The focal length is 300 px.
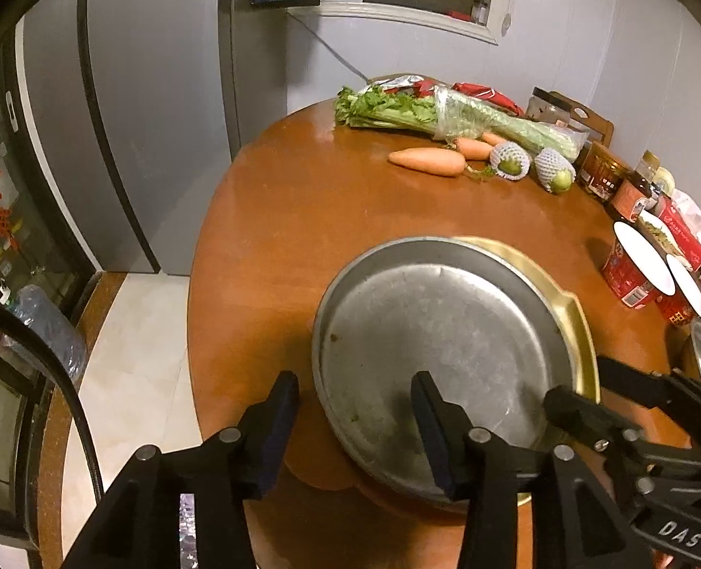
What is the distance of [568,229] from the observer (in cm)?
29.1

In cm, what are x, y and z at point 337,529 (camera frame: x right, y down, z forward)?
(-0.7, 11.6, 10.4)

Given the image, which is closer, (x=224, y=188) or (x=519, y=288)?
(x=519, y=288)

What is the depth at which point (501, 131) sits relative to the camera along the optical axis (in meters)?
0.352

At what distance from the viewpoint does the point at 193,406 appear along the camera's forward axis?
80.1 centimetres

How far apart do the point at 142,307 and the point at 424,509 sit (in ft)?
4.244

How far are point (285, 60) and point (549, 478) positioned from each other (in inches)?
57.17

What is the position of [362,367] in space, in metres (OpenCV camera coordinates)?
(0.006, 0.039, 0.133)

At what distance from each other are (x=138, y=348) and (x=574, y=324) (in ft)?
4.079

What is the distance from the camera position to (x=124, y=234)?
93.9 cm

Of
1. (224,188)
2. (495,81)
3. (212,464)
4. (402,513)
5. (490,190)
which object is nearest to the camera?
(212,464)

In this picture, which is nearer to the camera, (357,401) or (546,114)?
(357,401)

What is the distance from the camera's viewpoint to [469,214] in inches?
10.87

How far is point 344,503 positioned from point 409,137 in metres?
0.449

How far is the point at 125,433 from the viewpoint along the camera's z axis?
2.269ft

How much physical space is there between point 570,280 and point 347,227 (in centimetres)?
22.3

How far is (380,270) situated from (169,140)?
0.845 meters

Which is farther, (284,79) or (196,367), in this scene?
(284,79)

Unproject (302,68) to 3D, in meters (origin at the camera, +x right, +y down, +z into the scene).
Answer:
(-0.215, -0.963, 1.040)

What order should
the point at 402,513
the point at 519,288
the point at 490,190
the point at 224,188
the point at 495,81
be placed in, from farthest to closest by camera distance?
the point at 495,81 → the point at 490,190 → the point at 224,188 → the point at 519,288 → the point at 402,513

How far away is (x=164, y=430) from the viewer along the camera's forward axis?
72.9 centimetres

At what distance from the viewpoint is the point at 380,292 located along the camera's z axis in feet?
0.510

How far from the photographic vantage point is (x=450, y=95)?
1.107 ft
